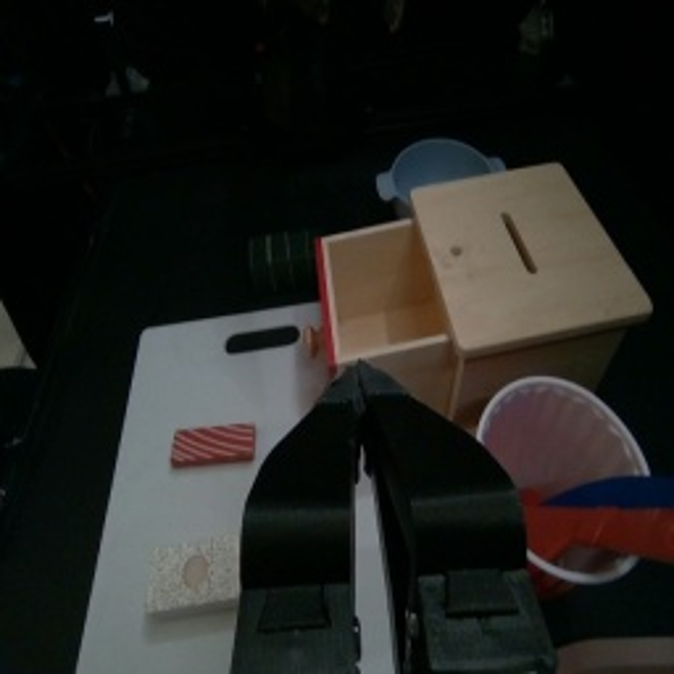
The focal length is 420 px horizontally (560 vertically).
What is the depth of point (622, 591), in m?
0.303
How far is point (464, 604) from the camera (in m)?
0.069
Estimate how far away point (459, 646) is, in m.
0.065
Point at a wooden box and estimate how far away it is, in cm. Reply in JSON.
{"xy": [491, 283], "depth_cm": 31.8}
